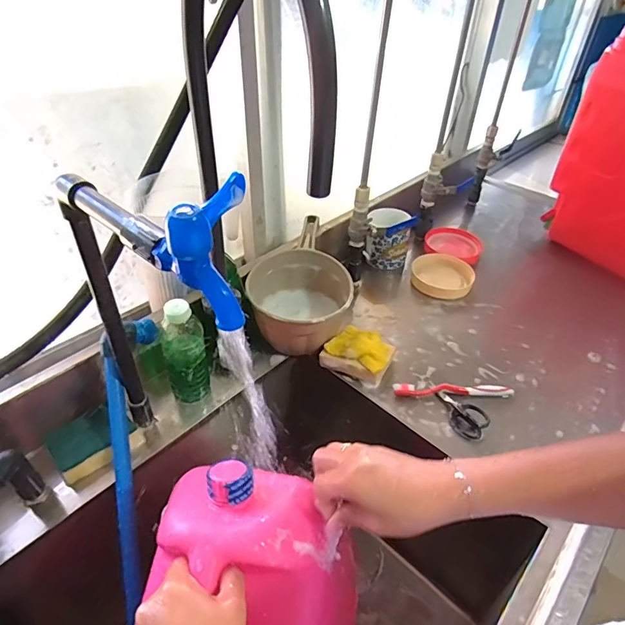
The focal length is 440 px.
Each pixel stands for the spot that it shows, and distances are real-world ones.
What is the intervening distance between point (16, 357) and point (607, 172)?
1.07 m

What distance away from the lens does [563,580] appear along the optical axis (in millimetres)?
489

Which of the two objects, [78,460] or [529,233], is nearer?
[78,460]

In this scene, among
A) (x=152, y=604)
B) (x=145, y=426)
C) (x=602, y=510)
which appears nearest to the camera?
(x=152, y=604)

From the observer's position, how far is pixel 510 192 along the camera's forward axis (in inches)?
50.23

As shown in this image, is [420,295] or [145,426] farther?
[420,295]

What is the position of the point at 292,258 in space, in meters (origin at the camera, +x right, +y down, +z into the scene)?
(-0.036, -0.098, 0.796)

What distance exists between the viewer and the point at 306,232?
82.6cm

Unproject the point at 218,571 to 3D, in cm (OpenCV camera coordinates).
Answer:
(-7.6, 20.9, 35.9)

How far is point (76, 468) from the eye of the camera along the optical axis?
1.851ft

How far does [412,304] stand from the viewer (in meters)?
0.86

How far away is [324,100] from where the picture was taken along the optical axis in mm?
320

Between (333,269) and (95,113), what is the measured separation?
416mm

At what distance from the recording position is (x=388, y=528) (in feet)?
1.21

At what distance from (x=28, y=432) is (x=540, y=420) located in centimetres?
73.3

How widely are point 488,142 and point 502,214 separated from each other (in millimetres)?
216

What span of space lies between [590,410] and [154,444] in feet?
2.14

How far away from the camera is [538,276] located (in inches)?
37.34

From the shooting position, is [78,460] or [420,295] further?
[420,295]

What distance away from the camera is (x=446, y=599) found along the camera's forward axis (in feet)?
2.55

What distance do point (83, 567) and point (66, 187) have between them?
0.71 m

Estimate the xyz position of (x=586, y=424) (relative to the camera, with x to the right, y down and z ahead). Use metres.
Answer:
(0.403, 0.166, 0.655)

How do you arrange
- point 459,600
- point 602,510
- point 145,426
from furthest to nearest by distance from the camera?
point 459,600 → point 145,426 → point 602,510
